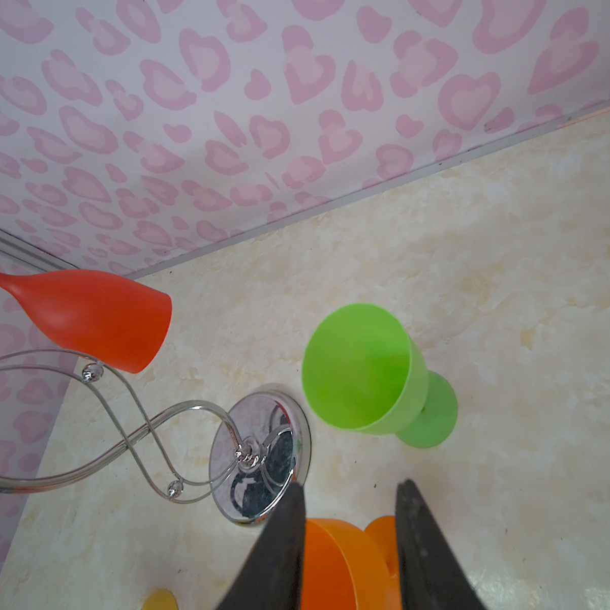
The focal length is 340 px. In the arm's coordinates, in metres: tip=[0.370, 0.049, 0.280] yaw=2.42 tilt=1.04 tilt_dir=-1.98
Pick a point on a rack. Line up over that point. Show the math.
Rack: pixel (254, 422)
Going straight down, the gripper lands at: (485, 502)
Offset right in the image ~ -0.258 m
Offset up in the image ~ 0.086 m
Image right, in the arm's axes = (cos(yaw), sin(yaw)) = (cos(2.42), sin(2.42)) = (-0.751, 0.661)
Image up, in the arm's axes = (-sin(yaw), cos(yaw)) = (-0.661, -0.751)
Move = offset right * image right + offset up * image up = -0.258 * (-0.751, 0.661) + 0.086 * (-0.661, -0.751) = (0.137, -0.235) m
Goal = tip + move = (0.370, 0.049) + (0.137, -0.235) = (0.507, -0.186) m
Length of the move = sqrt(0.137**2 + (-0.235)**2) = 0.272 m
Lined up before the move (within 0.02 m)? 0.272 >= 0.02, so no
